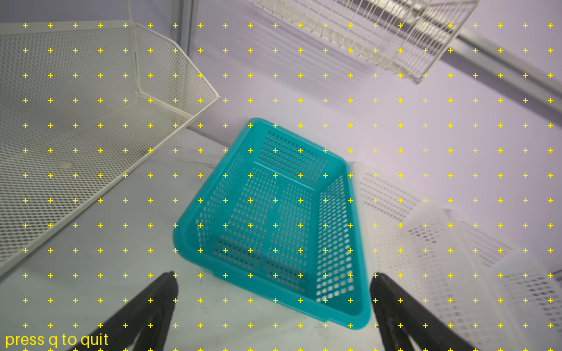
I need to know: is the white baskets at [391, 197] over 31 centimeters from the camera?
yep

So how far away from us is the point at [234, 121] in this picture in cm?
52.6

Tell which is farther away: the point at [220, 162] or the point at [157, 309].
point at [220, 162]

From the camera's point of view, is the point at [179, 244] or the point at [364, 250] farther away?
point at [364, 250]

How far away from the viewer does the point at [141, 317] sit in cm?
7.0

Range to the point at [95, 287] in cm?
24.9

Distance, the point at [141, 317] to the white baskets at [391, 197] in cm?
58.8

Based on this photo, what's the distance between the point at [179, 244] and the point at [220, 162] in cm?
14.2

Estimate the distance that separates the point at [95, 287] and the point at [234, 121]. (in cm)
40.0

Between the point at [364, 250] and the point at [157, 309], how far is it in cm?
30.6

